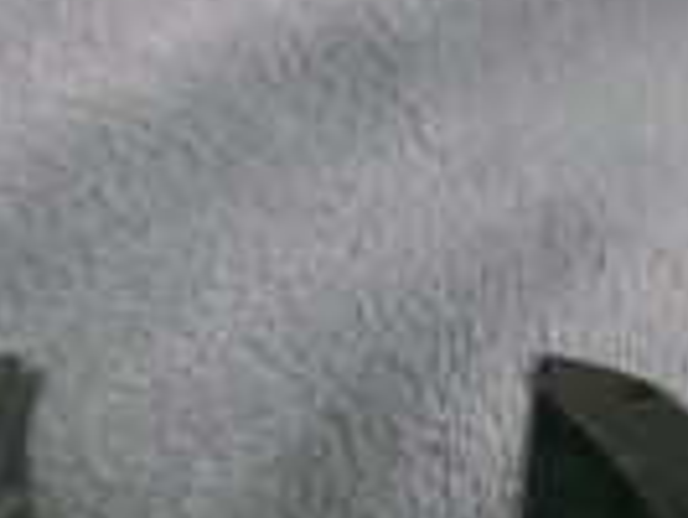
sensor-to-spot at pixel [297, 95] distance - 0.15 m.
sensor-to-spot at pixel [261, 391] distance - 0.11 m.
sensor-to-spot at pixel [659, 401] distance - 0.10 m.
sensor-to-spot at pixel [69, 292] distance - 0.11 m.
